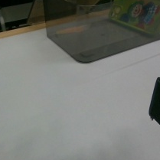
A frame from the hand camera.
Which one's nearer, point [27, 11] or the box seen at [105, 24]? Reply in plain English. The nearer to the camera, of point [27, 11] and the box seen at [105, 24], is the box seen at [105, 24].
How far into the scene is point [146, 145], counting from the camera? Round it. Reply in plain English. From where the picture was taken, point [146, 145] is about 18 cm away.
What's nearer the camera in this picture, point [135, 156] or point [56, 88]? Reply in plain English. Between point [135, 156] and point [56, 88], the lens is nearest to point [135, 156].
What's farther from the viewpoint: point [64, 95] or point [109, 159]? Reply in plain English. Between point [64, 95] and point [109, 159], the more distant from the lens is point [64, 95].
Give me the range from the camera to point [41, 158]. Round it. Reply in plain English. From the viewpoint of this photo, point [41, 158] is 16 cm away.
